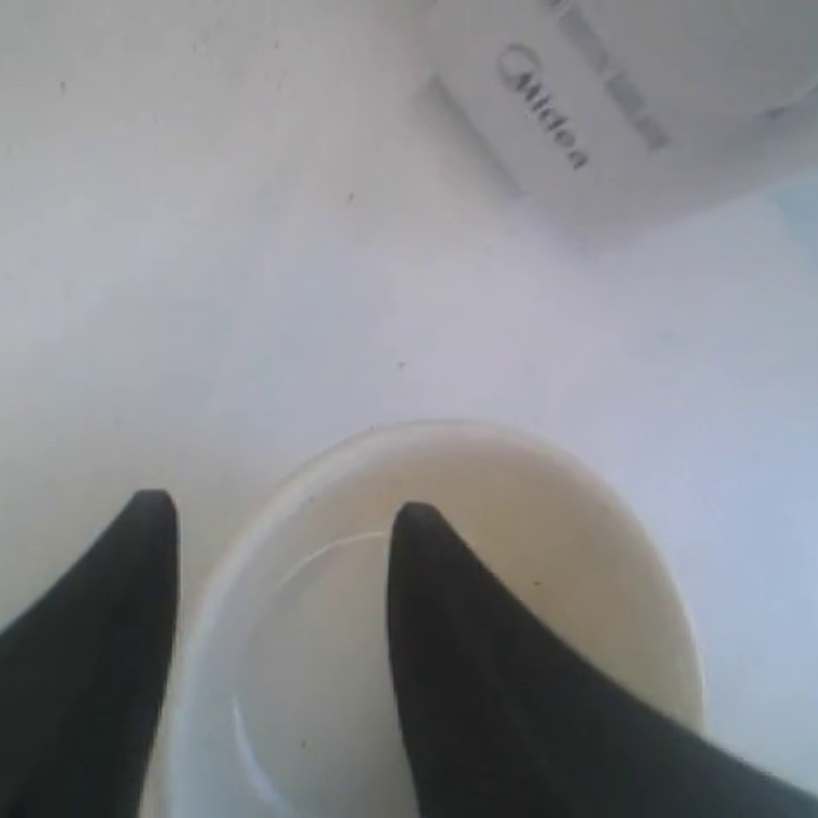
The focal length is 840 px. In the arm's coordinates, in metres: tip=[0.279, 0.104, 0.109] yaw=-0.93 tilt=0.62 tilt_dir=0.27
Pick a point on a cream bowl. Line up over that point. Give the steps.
Cream bowl: at (525, 563)
Spot straight below the gripper: (192, 585)
Gap right in the image ≈ 0.087 m
Gap up in the image ≈ 0.008 m
Image right, in the arm's axes = (cos(yaw), sin(yaw)) = (cos(-0.93), sin(-0.93)) = (0.598, -0.802)
Image up, in the arm's axes = (-sin(yaw), cos(yaw)) = (0.802, 0.598)
Move = gap right × image right + gap up × image up = 0.087 × (0.598, -0.802) + 0.008 × (0.802, 0.598) = (0.058, -0.065) m
New position = tip + move = (0.279, 0.104) + (0.058, -0.065) = (0.337, 0.039) m
Length of the move = √(0.058² + (-0.065)²) = 0.087 m
Lined up before moving (within 0.02 m)? 0.087 ≥ 0.02, so no
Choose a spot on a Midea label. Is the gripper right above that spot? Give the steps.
Midea label: at (544, 106)
Spot straight below the gripper: (192, 585)
Gap right in the image ≈ 0.079 m
Gap up in the image ≈ 0.124 m
Image right, in the arm's axes = (cos(yaw), sin(yaw)) = (cos(-0.93), sin(-0.93)) = (0.598, -0.802)
Image up, in the arm's axes = (-sin(yaw), cos(yaw)) = (0.802, 0.598)
Move = gap right × image right + gap up × image up = 0.079 × (0.598, -0.802) + 0.124 × (0.802, 0.598) = (0.147, 0.011) m
New position = tip + move = (0.279, 0.104) + (0.147, 0.011) = (0.426, 0.115) m
Length of the move = √(0.147² + 0.011²) = 0.147 m
Lined up (within 0.02 m)? 0.147 ≥ 0.02, so no
